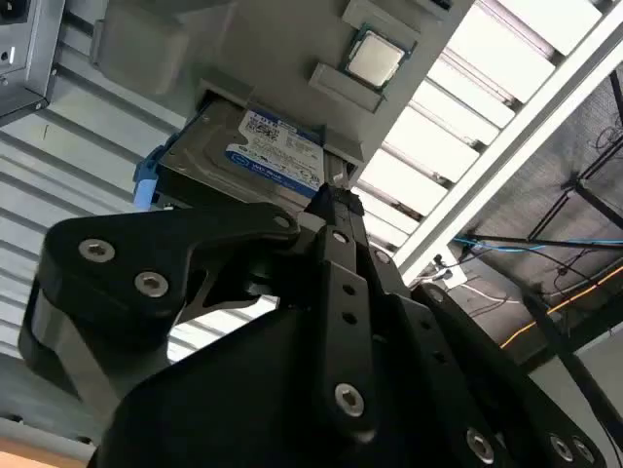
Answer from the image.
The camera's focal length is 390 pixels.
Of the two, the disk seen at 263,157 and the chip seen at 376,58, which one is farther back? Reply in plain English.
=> When the disk seen at 263,157 and the chip seen at 376,58 are compared by camera distance, the farther is the chip.
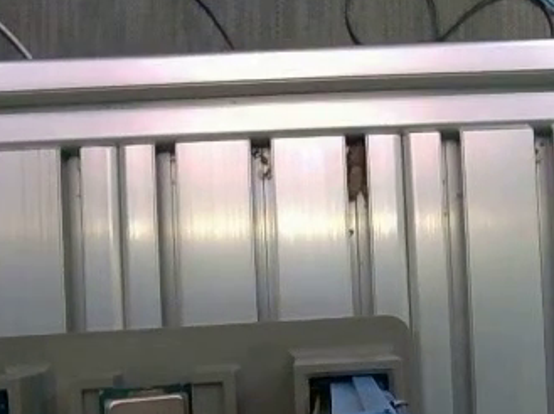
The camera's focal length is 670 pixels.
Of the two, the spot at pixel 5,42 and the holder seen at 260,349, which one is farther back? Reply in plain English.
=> When the spot at pixel 5,42 and the holder seen at 260,349 are compared by camera distance, the farther is the spot at pixel 5,42.
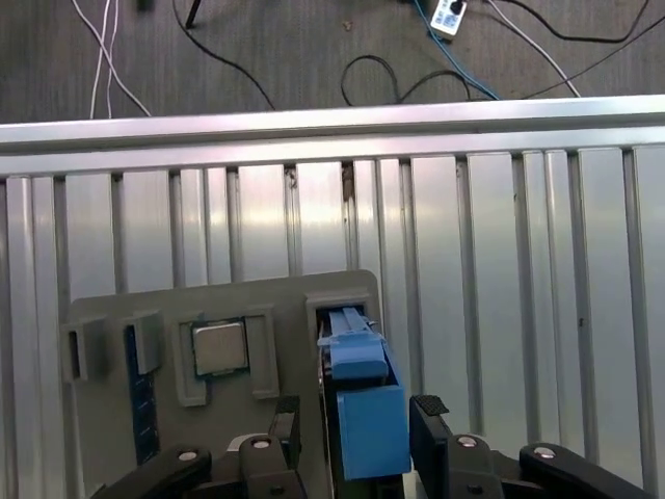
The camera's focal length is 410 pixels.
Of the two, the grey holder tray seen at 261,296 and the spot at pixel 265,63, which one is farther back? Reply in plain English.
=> When the grey holder tray seen at 261,296 and the spot at pixel 265,63 are compared by camera distance, the farther is the spot at pixel 265,63.
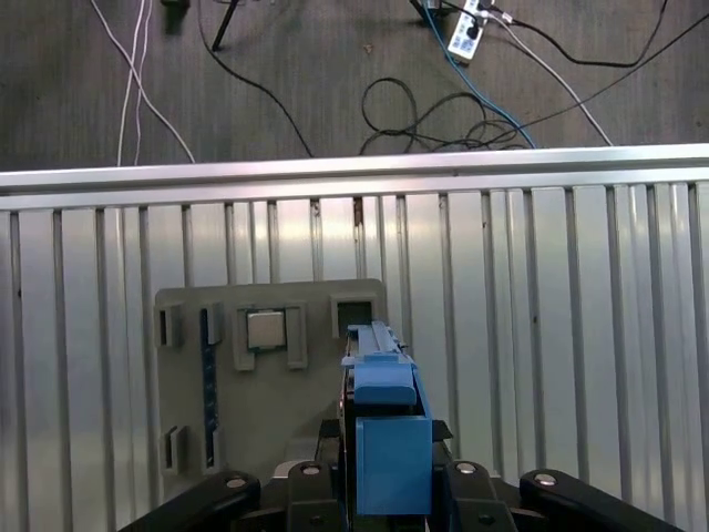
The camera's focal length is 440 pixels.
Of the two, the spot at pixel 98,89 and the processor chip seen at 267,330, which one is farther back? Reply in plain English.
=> When the spot at pixel 98,89 and the processor chip seen at 267,330 are compared by camera distance, the farther is the spot at pixel 98,89.
